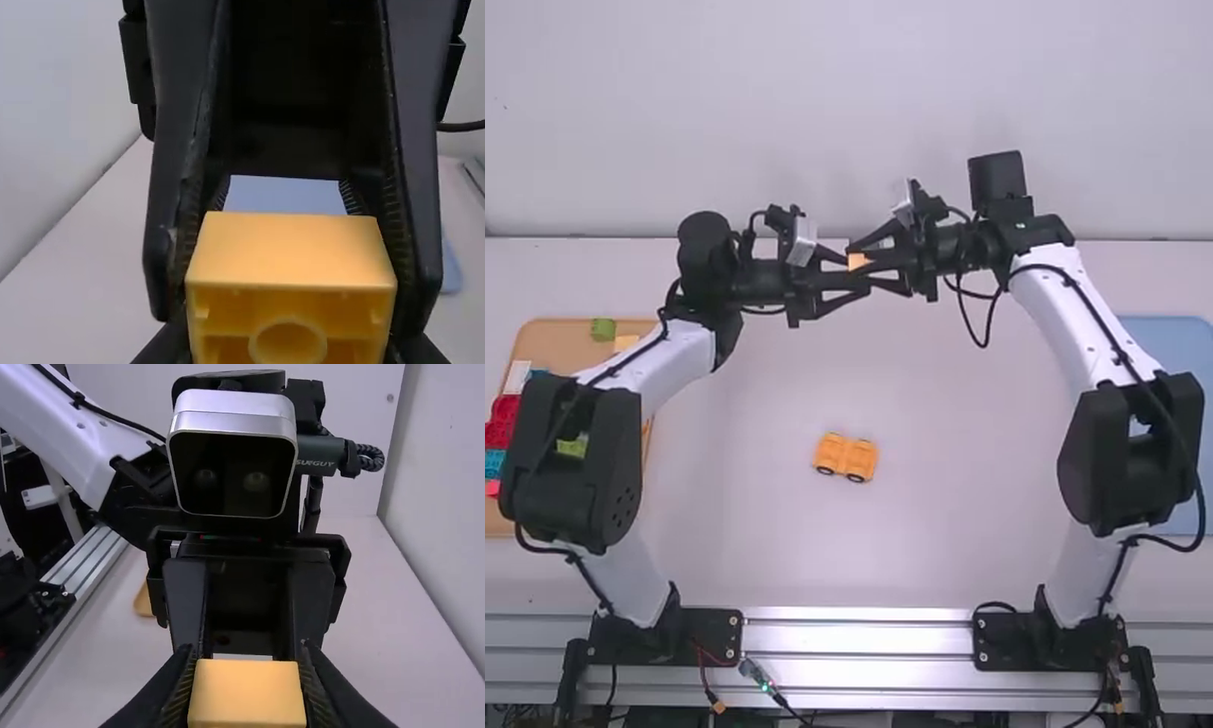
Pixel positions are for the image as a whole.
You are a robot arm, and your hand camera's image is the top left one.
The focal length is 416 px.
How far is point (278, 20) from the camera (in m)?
0.114
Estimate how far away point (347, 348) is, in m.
0.071
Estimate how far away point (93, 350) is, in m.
0.408
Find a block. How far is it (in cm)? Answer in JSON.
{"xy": [290, 249], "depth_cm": 6.9}
